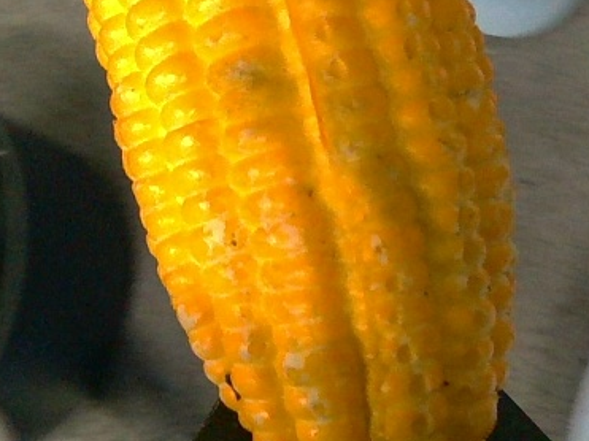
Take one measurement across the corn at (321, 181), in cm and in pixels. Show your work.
Real size ≈ 4.6 cm
Opposite edges: (144, 226), (502, 136)
Apparent size = √((502 - 144)² + (226 - 136)²) = 369 px
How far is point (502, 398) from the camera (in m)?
0.078
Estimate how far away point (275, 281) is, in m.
0.067
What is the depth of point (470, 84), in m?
0.077
